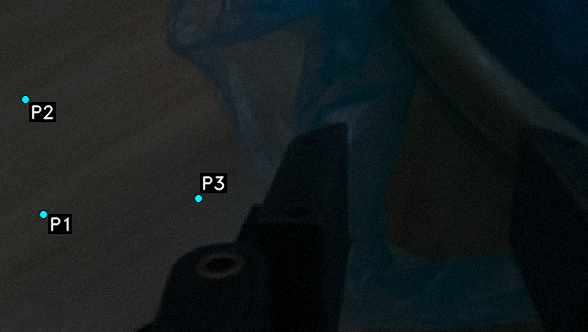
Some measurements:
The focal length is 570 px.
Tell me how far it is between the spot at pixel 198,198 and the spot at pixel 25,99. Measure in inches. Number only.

5.1

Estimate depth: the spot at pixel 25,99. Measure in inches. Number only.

14.4

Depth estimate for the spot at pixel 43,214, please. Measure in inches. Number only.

12.4

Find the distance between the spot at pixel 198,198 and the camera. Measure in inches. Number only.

12.9

